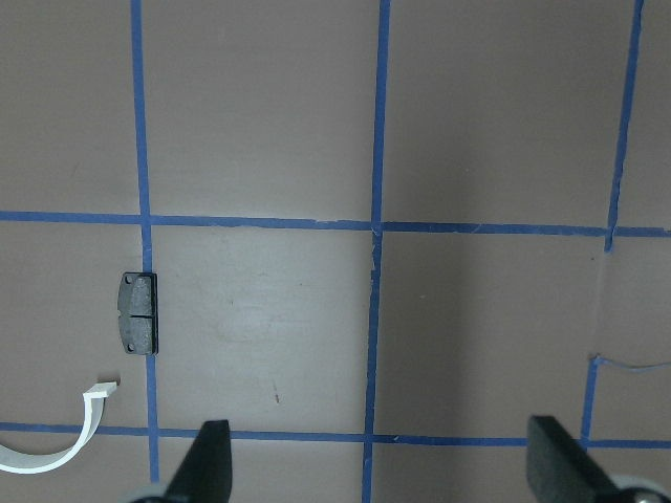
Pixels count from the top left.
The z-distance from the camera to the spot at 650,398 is 532 mm.
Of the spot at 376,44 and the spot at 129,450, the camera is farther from the spot at 129,450.
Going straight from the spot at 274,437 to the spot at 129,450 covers 164 mm.
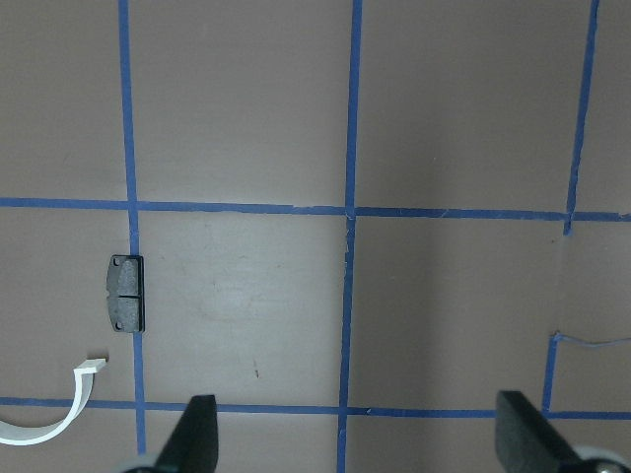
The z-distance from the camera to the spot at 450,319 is 523 mm.
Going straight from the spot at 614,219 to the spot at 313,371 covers 379 mm.
